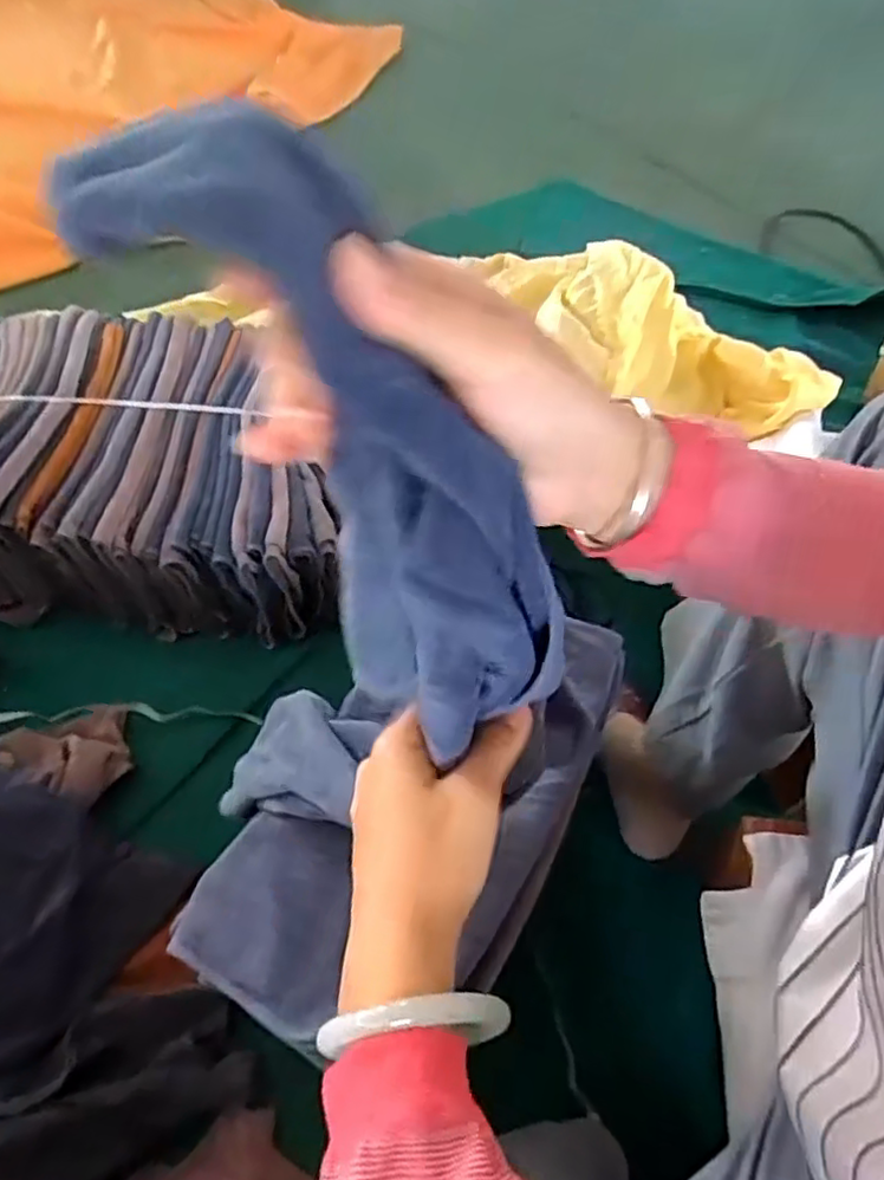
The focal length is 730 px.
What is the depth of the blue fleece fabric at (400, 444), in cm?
24.0
